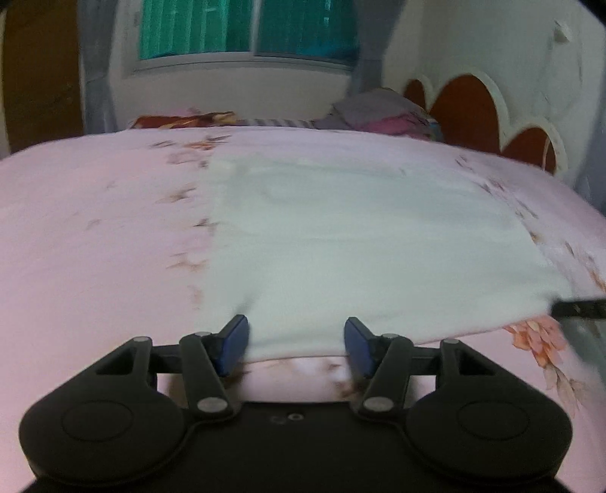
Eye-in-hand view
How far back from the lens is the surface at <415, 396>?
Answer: 13 centimetres
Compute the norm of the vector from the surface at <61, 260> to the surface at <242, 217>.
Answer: 17 centimetres
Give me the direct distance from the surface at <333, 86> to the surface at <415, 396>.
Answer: 205 centimetres
